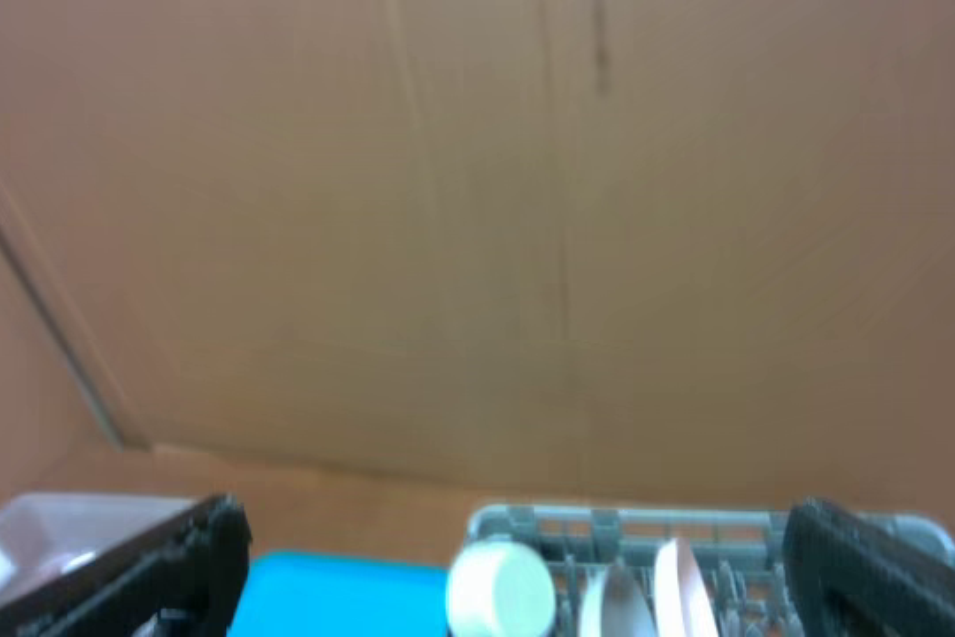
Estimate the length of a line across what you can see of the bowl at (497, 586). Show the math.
True span ≈ 11.1 cm
Opposite edges: (446, 588), (554, 588)
Apparent span = 554 - 446 = 108 px
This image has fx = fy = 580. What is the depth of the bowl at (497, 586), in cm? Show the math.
Depth = focal length * true span / apparent span = 580 * 11.1 / 108 = 59.6 cm
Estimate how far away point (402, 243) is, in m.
0.67
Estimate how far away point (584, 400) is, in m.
0.71
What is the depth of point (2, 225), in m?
0.86
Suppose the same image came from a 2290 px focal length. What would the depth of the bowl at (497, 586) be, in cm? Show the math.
Depth = focal length * true span / apparent span = 2290 * 11.1 / 108 = 235.4 cm
